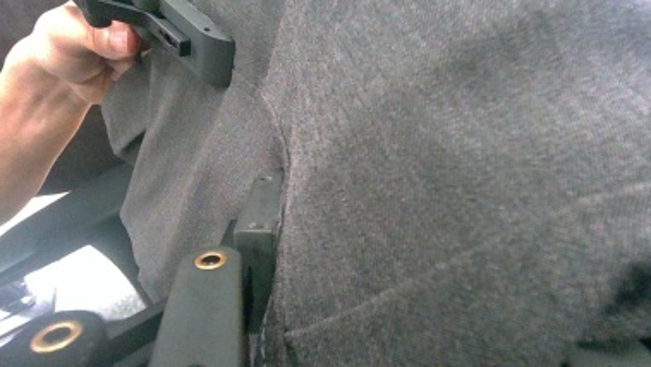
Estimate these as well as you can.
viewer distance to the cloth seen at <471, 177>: 64 millimetres
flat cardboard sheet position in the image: not in the image
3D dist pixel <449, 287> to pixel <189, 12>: 144 millimetres
